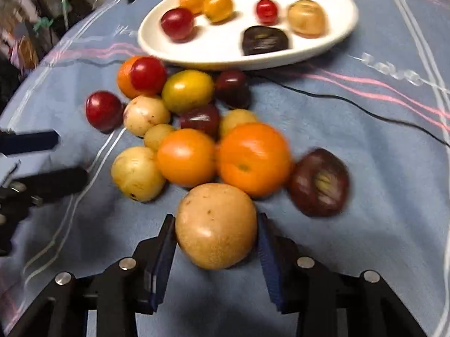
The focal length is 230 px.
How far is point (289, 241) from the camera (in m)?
0.094
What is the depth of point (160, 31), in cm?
24.7
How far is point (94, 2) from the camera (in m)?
0.824
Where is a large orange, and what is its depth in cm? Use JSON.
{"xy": [254, 160], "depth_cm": 11.8}
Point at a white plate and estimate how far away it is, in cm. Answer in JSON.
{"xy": [215, 47], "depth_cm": 21.7}
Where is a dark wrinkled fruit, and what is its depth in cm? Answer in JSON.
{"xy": [318, 187], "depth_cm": 12.0}
